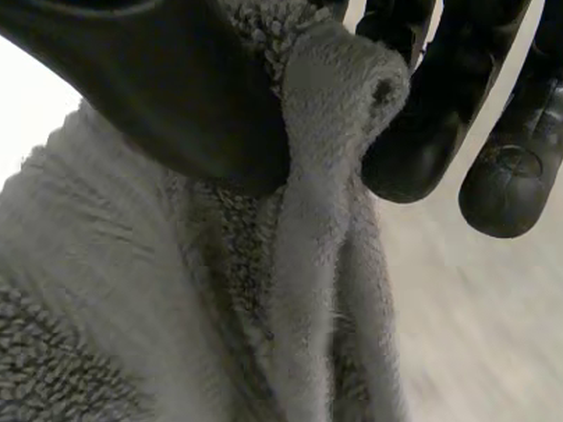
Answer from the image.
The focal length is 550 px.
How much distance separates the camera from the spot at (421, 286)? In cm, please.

58.7 cm.

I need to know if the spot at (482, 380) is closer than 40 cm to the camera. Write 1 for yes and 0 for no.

0

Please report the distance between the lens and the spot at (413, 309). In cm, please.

58.7 cm.

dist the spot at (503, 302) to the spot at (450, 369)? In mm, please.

90 mm.

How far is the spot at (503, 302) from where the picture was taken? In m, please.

0.542 m.

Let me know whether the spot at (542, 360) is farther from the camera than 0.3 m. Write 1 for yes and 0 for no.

1

